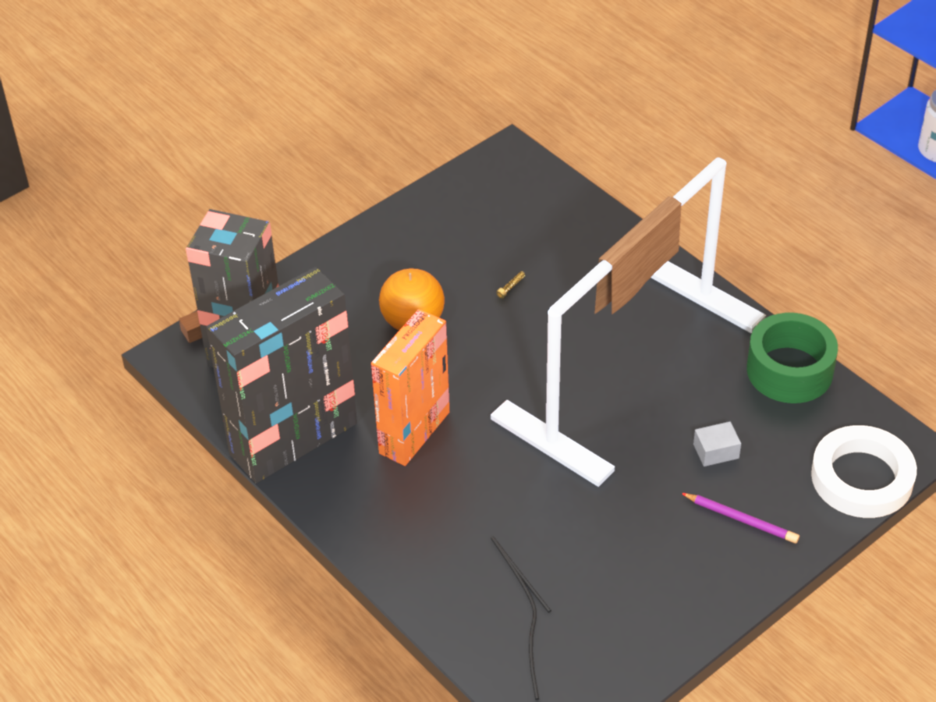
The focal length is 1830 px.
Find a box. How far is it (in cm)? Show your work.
Pixel: (284, 373)
Edges: (222, 409), (348, 340)
Size in pixels = √((348 - 222)² + (409 - 340)²) = 144 px
Real size ≈ 16.2 cm
Distance from the camera = focal length · real size / size in pixels = 1830 · 16.2 / 144 = 205.9 cm
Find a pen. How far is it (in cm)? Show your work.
Pixel: (743, 518)
Edges: (682, 493), (797, 539)
Size in pixels = √((797 - 682)² + (539 - 493)²) = 124 px
Real size ≈ 13.9 cm
Distance from the camera = focal length · real size / size in pixels = 1830 · 13.9 / 124 = 205.1 cm
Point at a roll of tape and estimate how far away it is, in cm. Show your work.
Pixel: (788, 377)
Edges: (785, 402), (798, 312)
Size in pixels = √((798 - 785)² + (402 - 312)²) = 91 px
Real size ≈ 11.4 cm
Distance from the camera = focal length · real size / size in pixels = 1830 · 11.4 / 91 = 229.3 cm
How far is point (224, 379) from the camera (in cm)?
201.5
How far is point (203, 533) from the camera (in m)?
2.864
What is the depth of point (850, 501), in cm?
204.6
